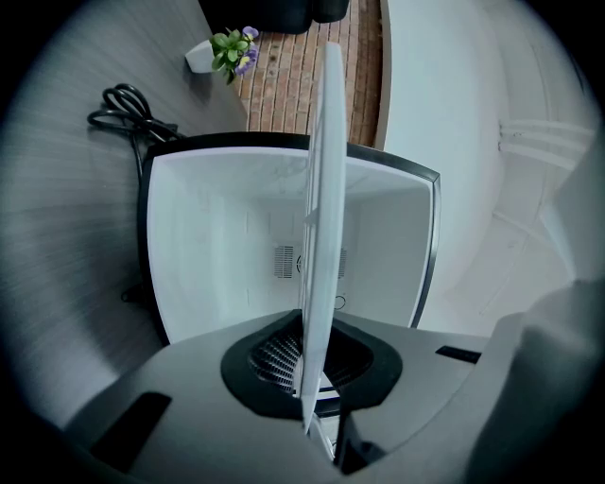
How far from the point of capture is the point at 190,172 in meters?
0.16

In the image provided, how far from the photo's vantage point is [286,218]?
0.35m

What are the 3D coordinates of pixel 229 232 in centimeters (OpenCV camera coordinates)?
(-18.6, -2.2, 33.6)

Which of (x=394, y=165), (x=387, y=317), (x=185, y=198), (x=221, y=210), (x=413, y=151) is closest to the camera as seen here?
(x=394, y=165)

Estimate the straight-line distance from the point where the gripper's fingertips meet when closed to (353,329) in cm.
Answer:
4.4

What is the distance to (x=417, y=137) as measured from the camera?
1.679 feet

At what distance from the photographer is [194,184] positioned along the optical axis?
0.649 ft

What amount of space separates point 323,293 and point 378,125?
34.13 inches

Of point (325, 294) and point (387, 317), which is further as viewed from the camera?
point (387, 317)

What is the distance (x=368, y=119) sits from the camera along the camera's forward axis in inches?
22.47

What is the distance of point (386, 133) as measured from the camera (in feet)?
1.69

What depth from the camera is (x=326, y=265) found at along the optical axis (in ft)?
0.21

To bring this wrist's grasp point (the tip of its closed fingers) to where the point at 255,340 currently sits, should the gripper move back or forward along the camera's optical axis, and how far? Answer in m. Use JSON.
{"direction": "back", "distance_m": 0.046}

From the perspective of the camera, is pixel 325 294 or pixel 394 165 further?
pixel 394 165

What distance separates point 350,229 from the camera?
372 millimetres

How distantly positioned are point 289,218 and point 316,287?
0.30 m

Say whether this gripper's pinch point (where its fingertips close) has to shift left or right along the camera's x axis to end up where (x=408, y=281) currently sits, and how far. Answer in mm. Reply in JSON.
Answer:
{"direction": "right", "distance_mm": 173}

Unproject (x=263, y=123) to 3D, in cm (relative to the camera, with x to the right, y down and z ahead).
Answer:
(-18.9, -56.4, 55.6)

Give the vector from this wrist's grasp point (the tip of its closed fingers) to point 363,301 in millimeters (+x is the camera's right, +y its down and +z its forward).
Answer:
(146, 100, 218)

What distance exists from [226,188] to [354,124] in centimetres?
73.0

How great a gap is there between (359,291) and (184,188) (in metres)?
0.44

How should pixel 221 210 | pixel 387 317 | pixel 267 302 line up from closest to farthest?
pixel 387 317, pixel 221 210, pixel 267 302

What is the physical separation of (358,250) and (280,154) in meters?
0.31

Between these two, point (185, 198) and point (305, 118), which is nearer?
point (185, 198)

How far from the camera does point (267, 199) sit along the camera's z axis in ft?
1.12

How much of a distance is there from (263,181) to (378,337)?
245 mm

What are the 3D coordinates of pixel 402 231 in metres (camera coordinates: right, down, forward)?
(0.177, -0.017, 0.223)
